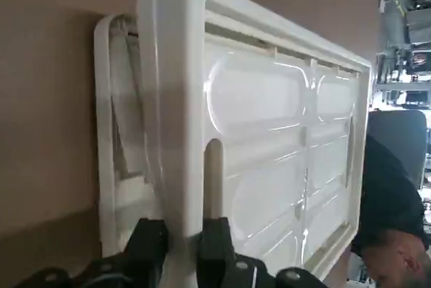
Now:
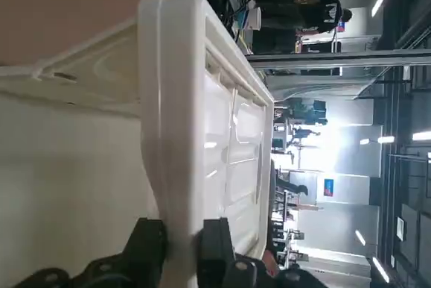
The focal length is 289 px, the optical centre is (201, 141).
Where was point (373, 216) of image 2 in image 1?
out of view
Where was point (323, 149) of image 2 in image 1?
out of view
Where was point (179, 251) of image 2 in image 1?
moved
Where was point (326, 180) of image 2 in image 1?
out of view
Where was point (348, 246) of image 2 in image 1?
out of view
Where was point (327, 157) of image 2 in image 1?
out of view
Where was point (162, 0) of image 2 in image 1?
moved
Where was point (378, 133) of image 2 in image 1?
out of view
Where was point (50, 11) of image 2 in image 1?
out of view
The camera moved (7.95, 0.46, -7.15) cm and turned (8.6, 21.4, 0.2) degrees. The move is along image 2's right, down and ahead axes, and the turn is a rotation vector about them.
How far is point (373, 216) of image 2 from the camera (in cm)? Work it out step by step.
Same point in image 1: out of view, so can't triangulate
Estimated depth ≈ 656.4 cm
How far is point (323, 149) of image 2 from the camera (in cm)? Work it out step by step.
Same point in image 1: out of view, so can't triangulate
Estimated depth ≈ 684.9 cm
